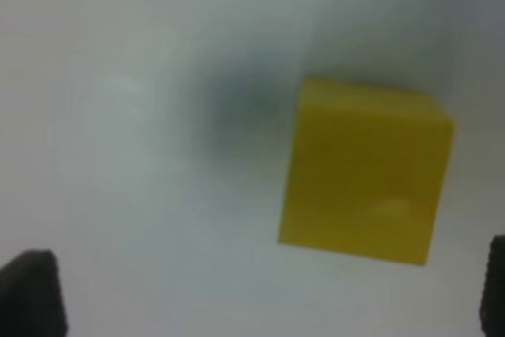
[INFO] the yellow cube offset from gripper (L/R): right: 0.027 m
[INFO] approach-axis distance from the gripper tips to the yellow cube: 0.026 m
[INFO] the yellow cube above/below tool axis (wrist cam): up: 0.008 m
